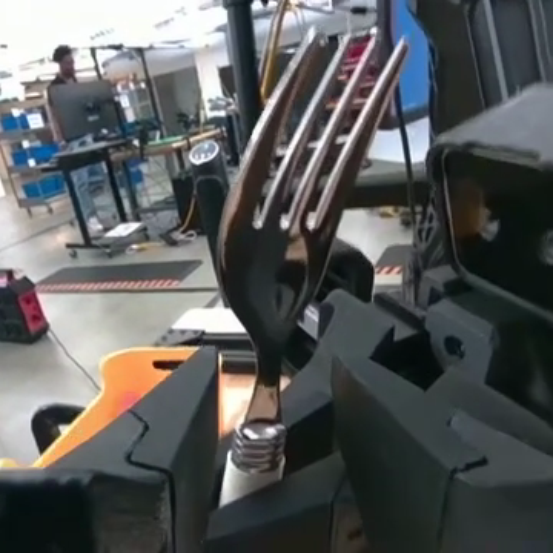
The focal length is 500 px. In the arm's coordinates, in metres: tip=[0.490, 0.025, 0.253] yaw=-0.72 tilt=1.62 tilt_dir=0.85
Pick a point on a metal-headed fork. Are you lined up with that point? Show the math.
Metal-headed fork: at (268, 284)
Where the gripper would land, going straight down: (277, 367)
Gap right in the picture ≈ 0.001 m
Gap up in the picture ≈ -0.002 m
Picture right, in the arm's axes = (cos(yaw), sin(yaw)) = (cos(-0.72), sin(-0.72)) = (0.752, -0.659)
Picture up, in the arm's axes = (-sin(yaw), cos(yaw)) = (0.659, 0.752)
Move = gap right × picture right + gap up × picture up = 0.001 × (0.752, -0.659) + (-0.002) × (0.659, 0.752) = (-0.001, -0.002) m
Target = tip + move = (0.490, 0.025) + (-0.001, -0.002) = (0.489, 0.023) m
Length of the move = √((-0.001)² + (-0.002)²) = 0.002 m
Lined up (within 0.02 m)? 0.002 < 0.02, so yes
